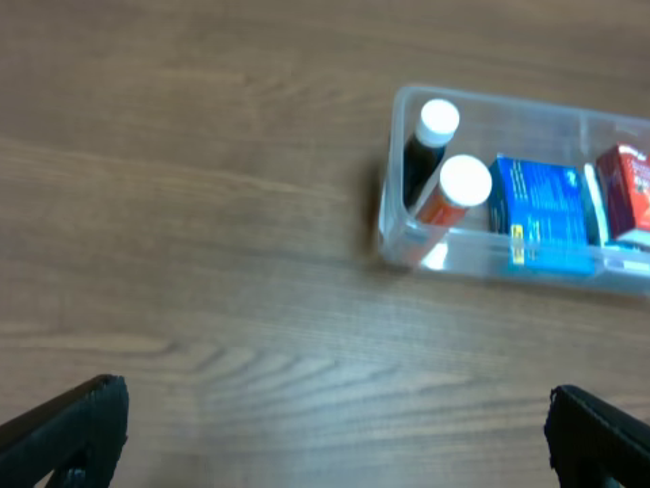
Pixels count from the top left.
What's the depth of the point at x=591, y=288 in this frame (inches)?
16 inches
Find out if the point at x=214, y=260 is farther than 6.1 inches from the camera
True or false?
True
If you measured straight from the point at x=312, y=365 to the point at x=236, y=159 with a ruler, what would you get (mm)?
206 millimetres
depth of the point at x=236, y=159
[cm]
43 centimetres
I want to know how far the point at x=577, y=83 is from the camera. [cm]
52 centimetres
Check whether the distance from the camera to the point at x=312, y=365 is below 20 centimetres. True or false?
False
